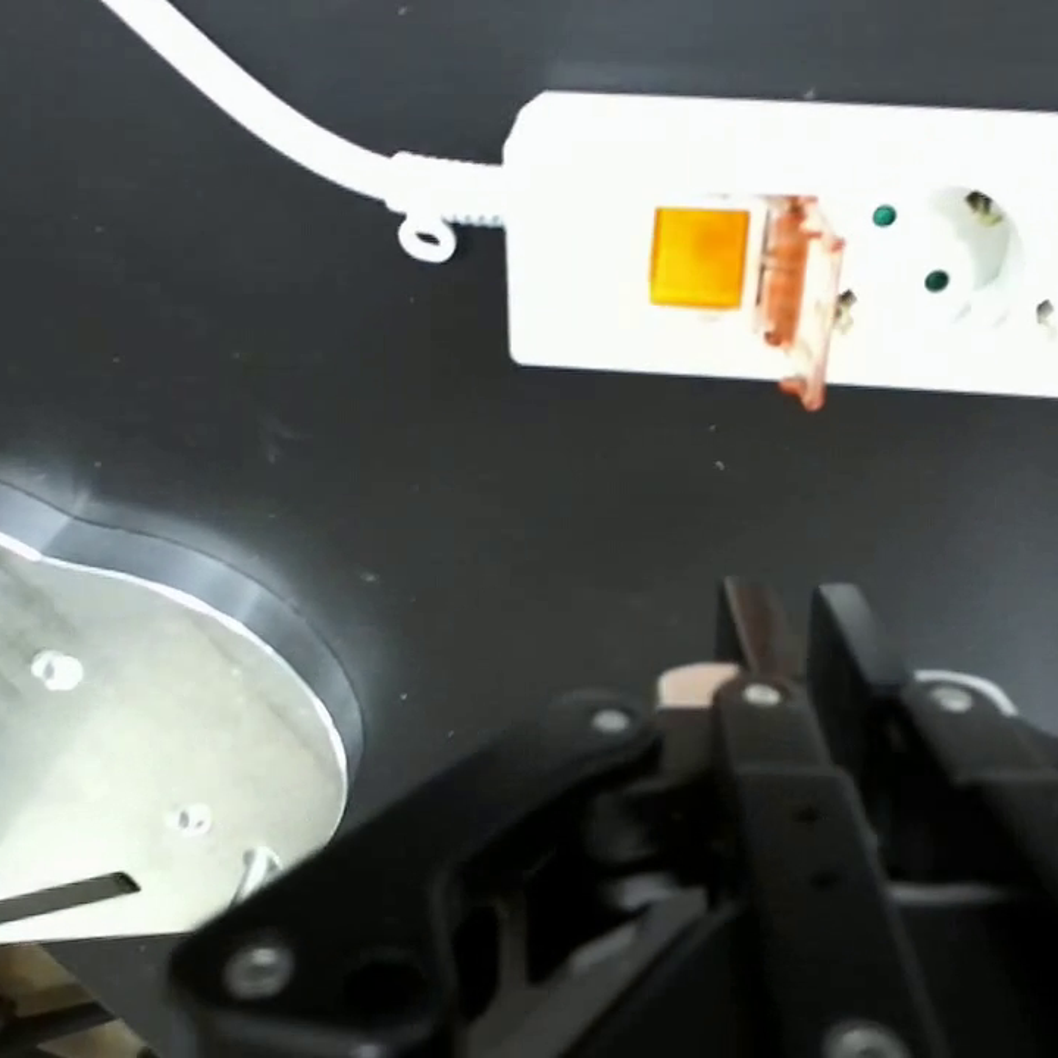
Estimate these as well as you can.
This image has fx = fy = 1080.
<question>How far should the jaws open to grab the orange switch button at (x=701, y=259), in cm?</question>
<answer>Approx. 2.0 cm.</answer>
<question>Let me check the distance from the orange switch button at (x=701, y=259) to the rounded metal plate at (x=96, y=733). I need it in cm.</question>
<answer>Approx. 25.1 cm.</answer>
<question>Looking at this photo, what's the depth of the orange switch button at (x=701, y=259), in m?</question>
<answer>Approx. 0.223 m.</answer>
